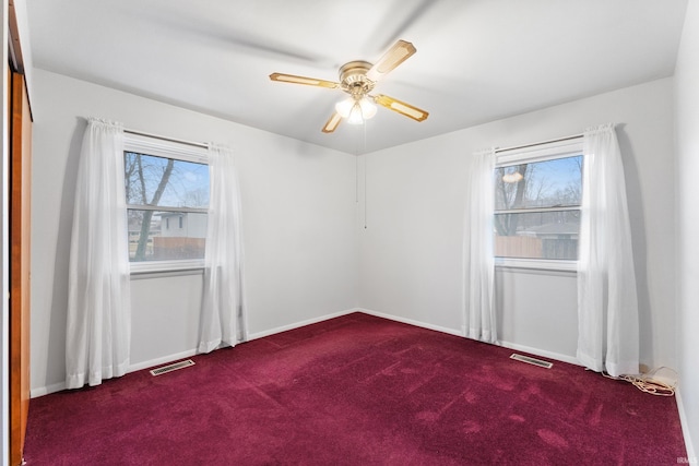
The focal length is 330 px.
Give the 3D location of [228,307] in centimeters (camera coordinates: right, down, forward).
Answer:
(-126, 78, 345)

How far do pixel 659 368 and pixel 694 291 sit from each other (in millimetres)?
1374

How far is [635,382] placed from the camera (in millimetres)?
2643

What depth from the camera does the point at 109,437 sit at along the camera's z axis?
200 centimetres

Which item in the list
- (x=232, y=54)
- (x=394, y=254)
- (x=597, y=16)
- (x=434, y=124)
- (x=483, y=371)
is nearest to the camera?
(x=597, y=16)

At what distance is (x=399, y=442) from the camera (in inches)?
76.8

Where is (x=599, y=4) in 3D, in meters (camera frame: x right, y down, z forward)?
(1.39, -1.27, 1.84)

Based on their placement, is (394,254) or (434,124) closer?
(434,124)

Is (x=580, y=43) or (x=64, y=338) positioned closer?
(x=580, y=43)

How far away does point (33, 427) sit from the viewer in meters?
2.08

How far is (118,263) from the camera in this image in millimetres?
2787

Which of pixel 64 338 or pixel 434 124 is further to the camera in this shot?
pixel 434 124

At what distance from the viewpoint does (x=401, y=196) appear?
15.0ft

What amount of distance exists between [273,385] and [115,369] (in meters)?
1.35

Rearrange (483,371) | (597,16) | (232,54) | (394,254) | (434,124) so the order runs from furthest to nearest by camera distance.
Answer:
(394,254) > (434,124) > (483,371) > (232,54) > (597,16)

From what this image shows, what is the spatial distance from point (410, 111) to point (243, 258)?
2.26 metres

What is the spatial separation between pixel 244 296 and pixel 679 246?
374 cm

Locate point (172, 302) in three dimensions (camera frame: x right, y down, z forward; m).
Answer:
(-1.73, 0.68, 3.22)

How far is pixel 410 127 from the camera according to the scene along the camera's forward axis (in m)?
3.86

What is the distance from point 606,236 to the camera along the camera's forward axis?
281cm

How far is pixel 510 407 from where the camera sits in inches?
91.3

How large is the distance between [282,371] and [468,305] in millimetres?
2142

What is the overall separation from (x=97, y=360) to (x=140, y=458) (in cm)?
120
